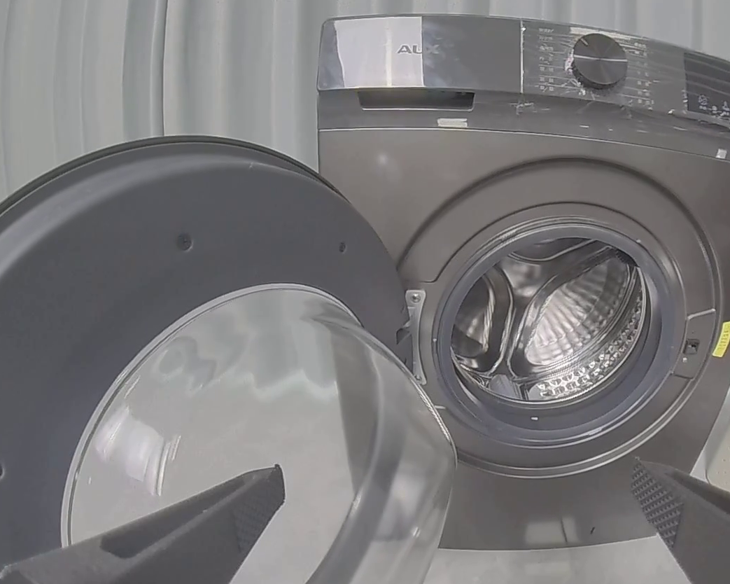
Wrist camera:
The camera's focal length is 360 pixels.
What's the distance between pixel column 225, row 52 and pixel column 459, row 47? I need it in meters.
0.801 m
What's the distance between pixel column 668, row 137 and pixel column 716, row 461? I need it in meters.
0.803 m
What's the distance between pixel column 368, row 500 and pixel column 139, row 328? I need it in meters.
0.301 m
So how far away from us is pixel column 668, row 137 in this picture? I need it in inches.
11.1 in
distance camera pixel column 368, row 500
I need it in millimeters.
358 mm
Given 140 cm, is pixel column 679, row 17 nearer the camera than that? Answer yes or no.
Yes
